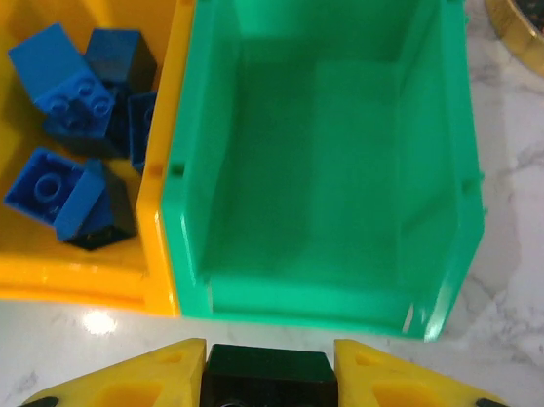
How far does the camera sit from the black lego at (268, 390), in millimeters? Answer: It's about 75 millimeters away.
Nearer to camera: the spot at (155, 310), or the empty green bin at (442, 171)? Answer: The nearer one is the empty green bin at (442, 171).
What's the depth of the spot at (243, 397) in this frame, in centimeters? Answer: Looks like 7.5 centimeters.
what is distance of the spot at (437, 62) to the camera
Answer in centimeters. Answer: Roughly 16.8 centimeters.
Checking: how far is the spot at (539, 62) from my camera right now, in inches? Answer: Approximately 9.3 inches.
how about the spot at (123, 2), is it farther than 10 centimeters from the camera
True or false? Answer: True.
